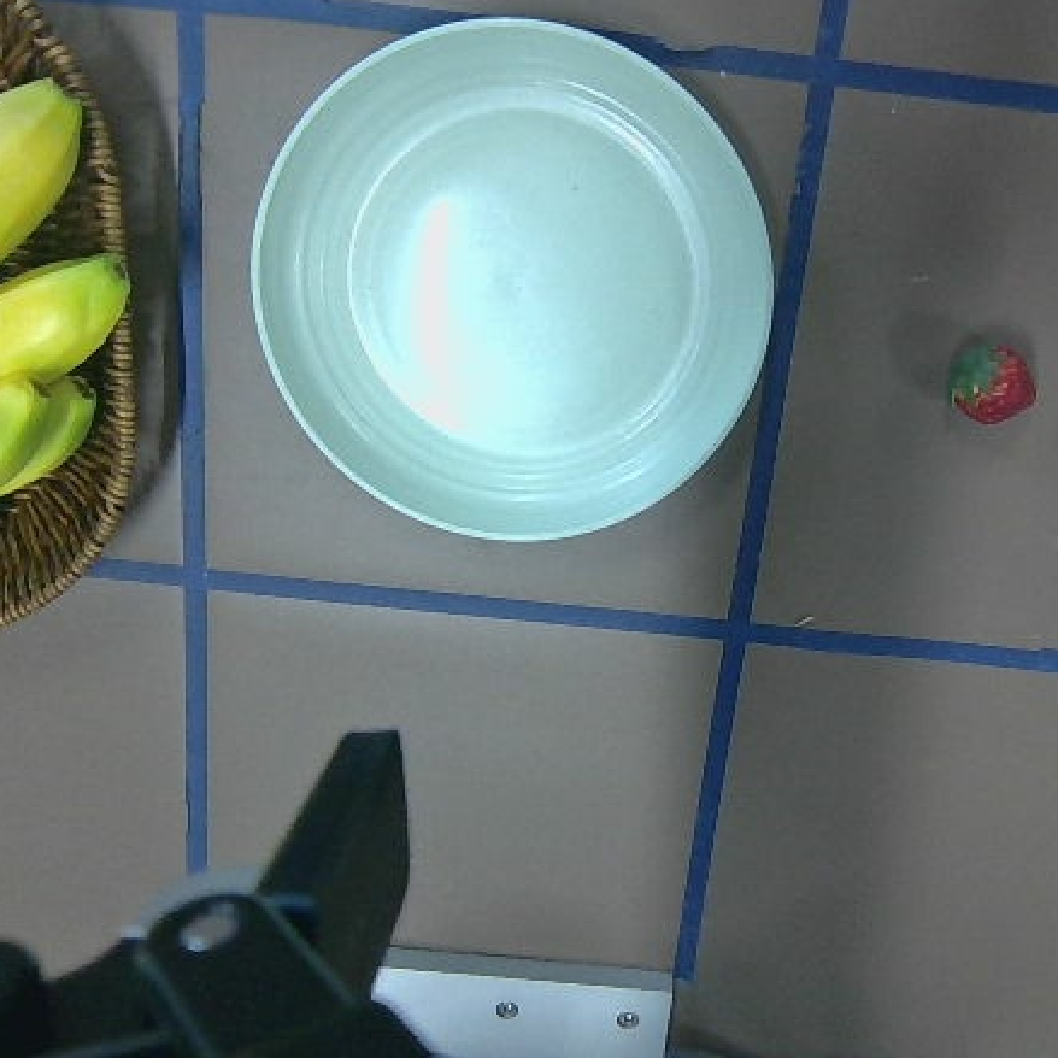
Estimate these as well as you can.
Query: Would a sticker reading 'bigger of the pair' be misplaced if it went on the plate at x=514, y=275 rather than the red strawberry at x=991, y=384?
Result: no
Query: In a smallest-to-largest lineup, would putting the plate at x=514, y=275 before the red strawberry at x=991, y=384 be a mistake?
Result: yes
